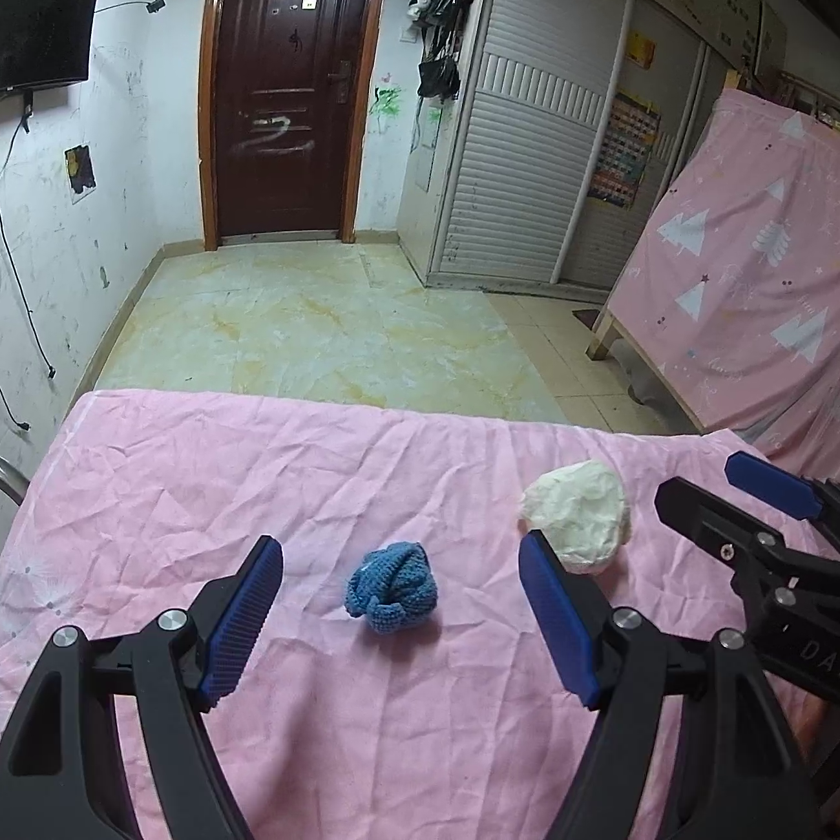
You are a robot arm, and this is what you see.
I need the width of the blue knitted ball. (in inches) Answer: 1.4
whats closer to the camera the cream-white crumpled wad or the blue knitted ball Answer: blue knitted ball
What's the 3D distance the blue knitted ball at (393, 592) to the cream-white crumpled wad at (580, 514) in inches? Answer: 3.5
